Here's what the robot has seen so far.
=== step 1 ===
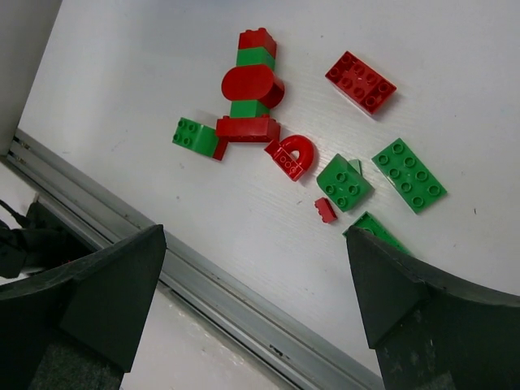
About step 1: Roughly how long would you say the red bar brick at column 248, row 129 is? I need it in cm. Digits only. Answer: 7.0
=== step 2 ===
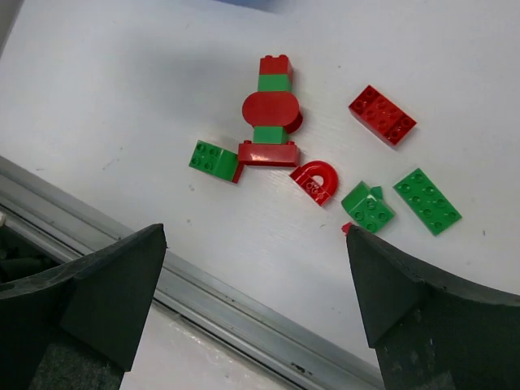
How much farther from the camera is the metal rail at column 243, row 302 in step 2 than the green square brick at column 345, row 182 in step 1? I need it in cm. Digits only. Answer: 7.7
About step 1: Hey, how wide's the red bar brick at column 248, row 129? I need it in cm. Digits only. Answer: 2.7
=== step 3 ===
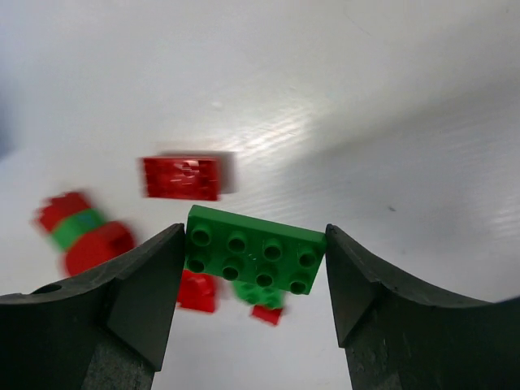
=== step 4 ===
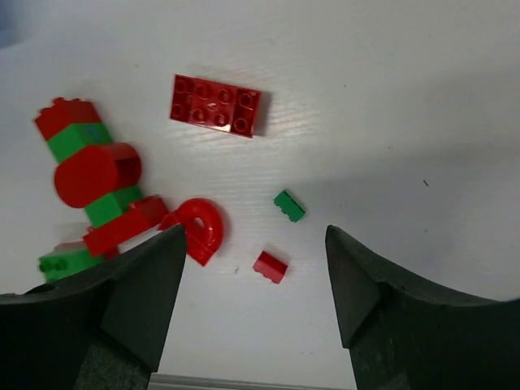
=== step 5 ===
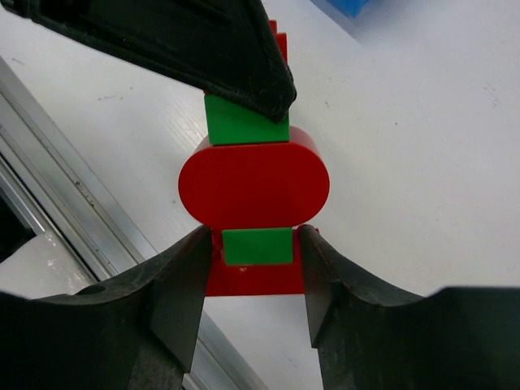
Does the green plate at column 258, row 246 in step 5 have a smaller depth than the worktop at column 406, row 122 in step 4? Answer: Yep
